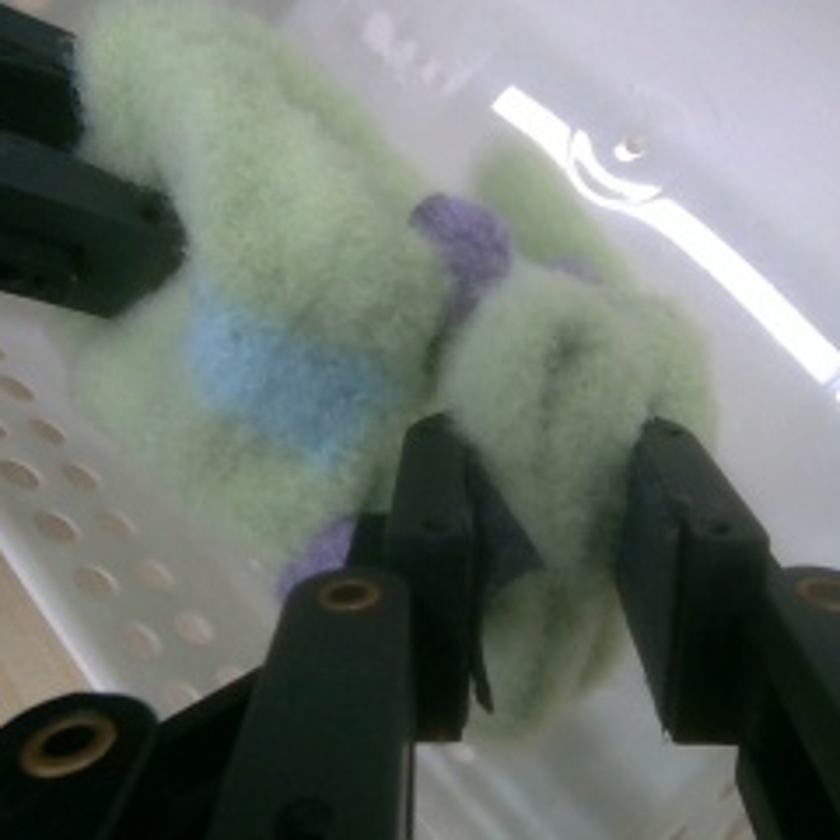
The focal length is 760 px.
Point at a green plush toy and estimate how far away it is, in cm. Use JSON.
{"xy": [355, 313], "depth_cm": 9.0}
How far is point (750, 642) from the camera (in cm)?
7.3
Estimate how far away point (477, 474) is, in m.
0.094
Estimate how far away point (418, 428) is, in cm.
9.4
